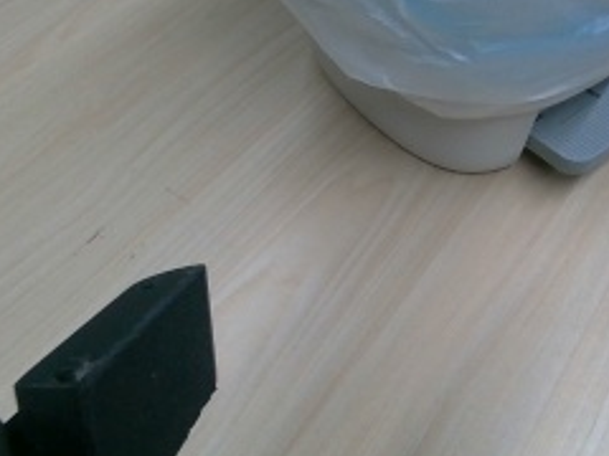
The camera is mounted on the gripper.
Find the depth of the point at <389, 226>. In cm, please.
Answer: It's roughly 29 cm from the lens.
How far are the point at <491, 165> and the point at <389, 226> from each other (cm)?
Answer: Looks like 7 cm.
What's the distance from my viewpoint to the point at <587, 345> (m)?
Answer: About 0.24 m.
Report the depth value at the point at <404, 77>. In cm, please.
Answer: Somewhere near 23 cm.
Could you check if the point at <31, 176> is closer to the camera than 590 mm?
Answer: yes
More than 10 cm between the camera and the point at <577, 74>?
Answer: yes
